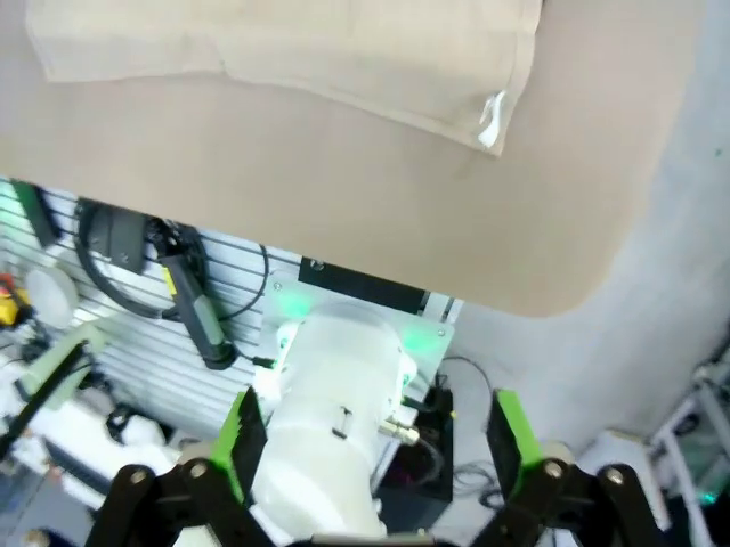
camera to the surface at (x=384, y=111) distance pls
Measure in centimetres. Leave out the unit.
25.7
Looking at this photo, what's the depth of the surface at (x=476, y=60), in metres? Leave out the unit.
0.215
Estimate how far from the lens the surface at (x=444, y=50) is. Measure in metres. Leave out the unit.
0.217
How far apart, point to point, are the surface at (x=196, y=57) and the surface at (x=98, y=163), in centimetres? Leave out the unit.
14.1
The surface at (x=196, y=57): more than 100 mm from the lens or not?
yes
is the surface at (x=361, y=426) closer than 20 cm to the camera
no
